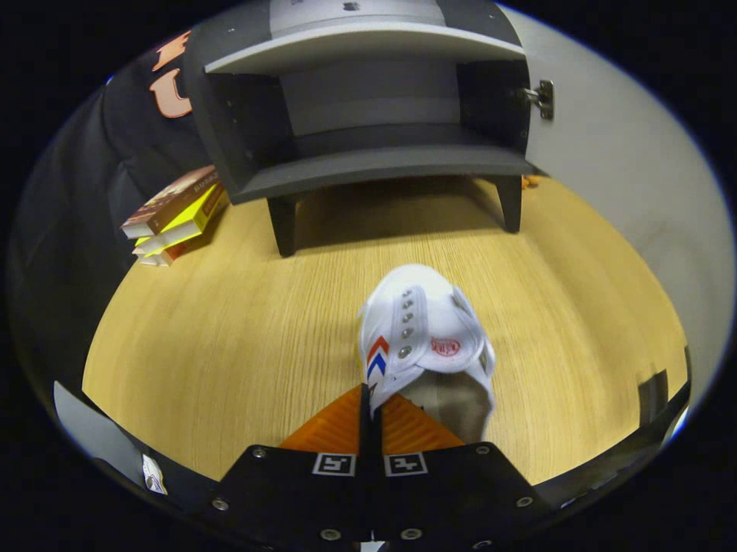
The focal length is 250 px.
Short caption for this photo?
Gripper holding a white shoe near an empty cabinet
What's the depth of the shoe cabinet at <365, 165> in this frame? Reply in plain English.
The shoe cabinet at <365, 165> has a depth from the camera of 22.9 centimeters.
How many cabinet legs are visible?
Two legs
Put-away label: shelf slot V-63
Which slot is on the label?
V-63
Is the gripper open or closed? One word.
Closed
